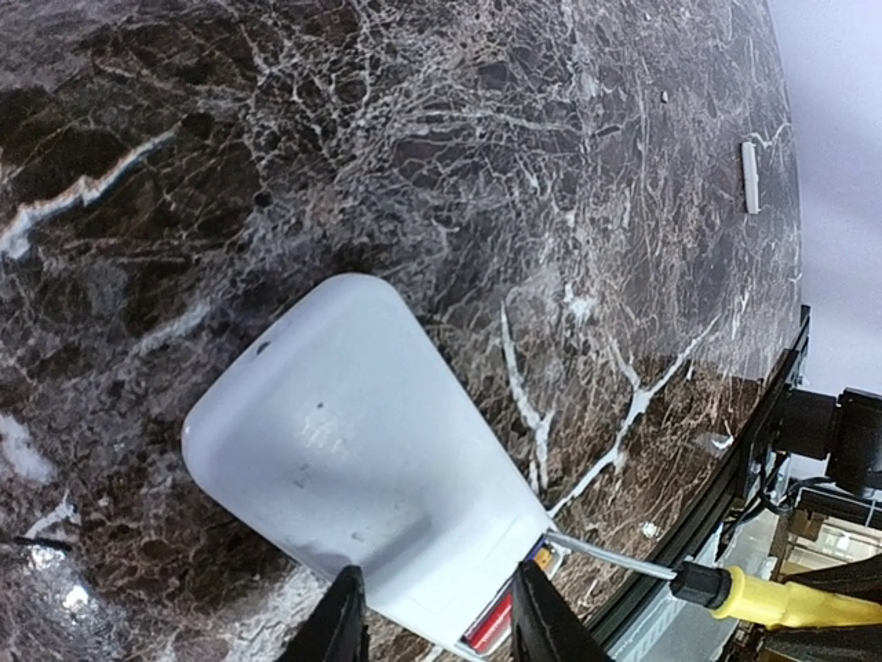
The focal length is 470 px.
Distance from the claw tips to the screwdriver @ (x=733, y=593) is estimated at 10.4 centimeters.
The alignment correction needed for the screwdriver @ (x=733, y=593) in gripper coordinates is 9.7 centimeters to the right and 3.8 centimeters down.
